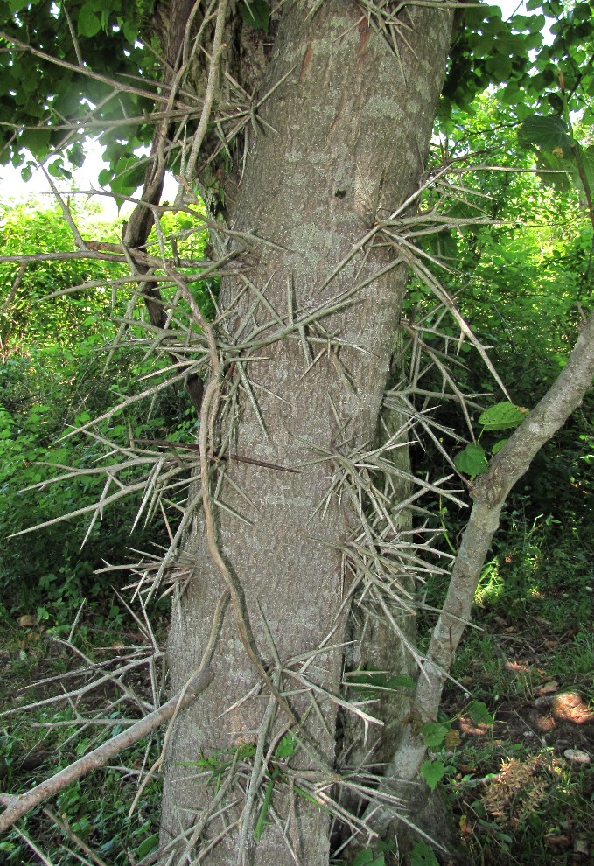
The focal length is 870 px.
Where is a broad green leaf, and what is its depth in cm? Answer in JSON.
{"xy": [546, 135], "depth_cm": 138.6}
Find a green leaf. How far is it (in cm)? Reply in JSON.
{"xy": [263, 812], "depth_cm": 112.9}
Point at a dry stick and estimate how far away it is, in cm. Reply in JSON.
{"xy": [220, 562], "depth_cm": 110.2}
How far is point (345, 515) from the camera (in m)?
1.238
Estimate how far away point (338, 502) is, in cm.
122.6
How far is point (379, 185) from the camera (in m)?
1.208
